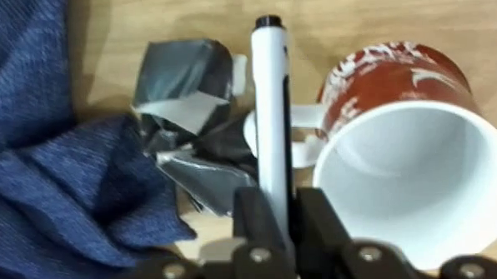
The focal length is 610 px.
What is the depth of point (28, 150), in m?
0.384
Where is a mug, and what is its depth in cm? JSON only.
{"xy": [412, 161], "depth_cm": 36.9}
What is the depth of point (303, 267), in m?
0.154
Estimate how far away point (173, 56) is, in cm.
33.8
